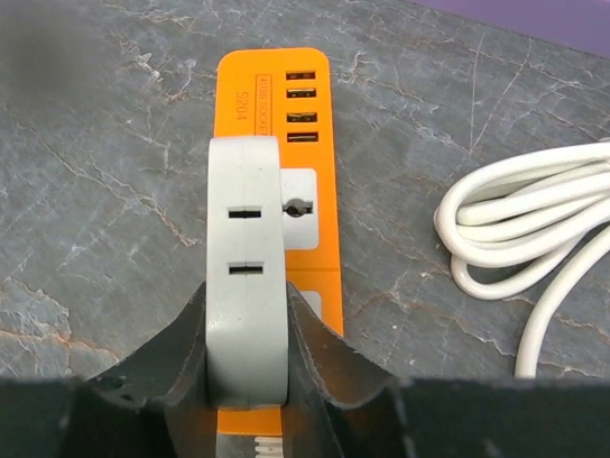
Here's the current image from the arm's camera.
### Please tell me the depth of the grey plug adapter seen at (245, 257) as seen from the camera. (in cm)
10.2 centimeters from the camera.

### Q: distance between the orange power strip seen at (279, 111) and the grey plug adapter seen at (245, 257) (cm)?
It comes to 11.3 centimeters.

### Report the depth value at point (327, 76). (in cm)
20.9 centimeters.

